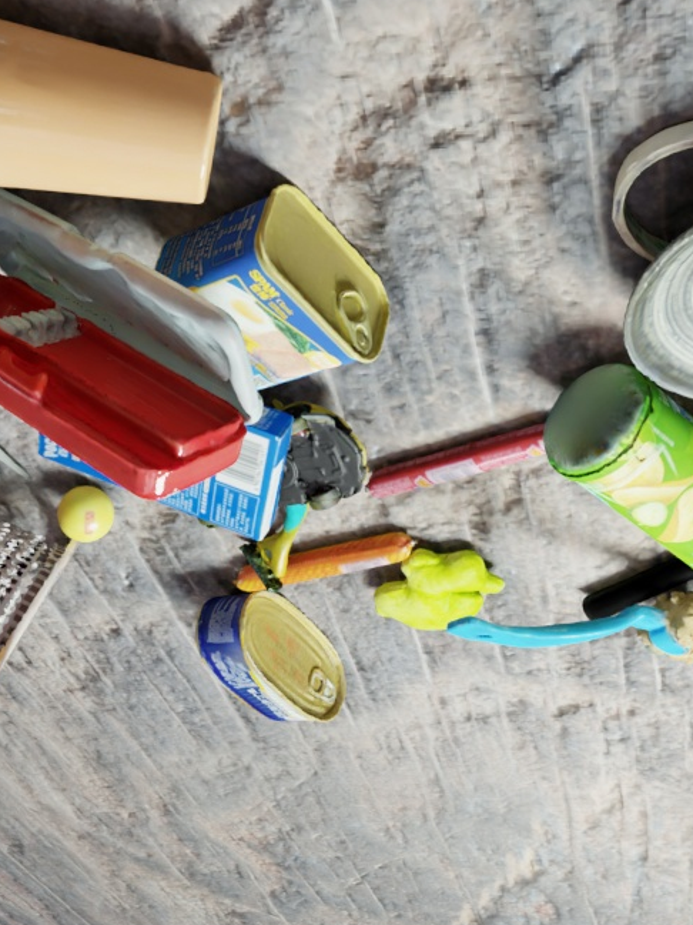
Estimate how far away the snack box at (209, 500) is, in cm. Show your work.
Edge pixels: (40, 436), (272, 524)
Actual size ≈ 15.2 cm
Apparent size = √((272 - 40)² + (524 - 436)²) = 248 px
Focal length ≈ 1310 px
Distance = focal length · actual size / apparent size = 1310 · 15.2 / 248 = 80.3 cm
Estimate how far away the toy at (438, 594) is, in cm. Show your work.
Edge pixels: (375, 589), (502, 589)
Actual size ≈ 9.1 cm
Apparent size = 502 - 375 = 127 px
Distance = focal length · actual size / apparent size = 1310 · 9.1 / 127 = 93.9 cm
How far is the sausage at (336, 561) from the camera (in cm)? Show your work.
Edge pixels: (234, 580), (416, 542)
Actual size ≈ 13.4 cm
Apparent size = √((416 - 234)² + (580 - 542)²) = 186 px
Distance = focal length · actual size / apparent size = 1310 · 13.4 / 186 = 94.4 cm
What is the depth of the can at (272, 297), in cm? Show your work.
Edge pixels: (231, 211), (366, 363)
Actual size ≈ 10.7 cm
Apparent size = √((366 - 231)² + (363 - 211)²) = 203 px
Distance = focal length · actual size / apparent size = 1310 · 10.7 / 203 = 69.0 cm
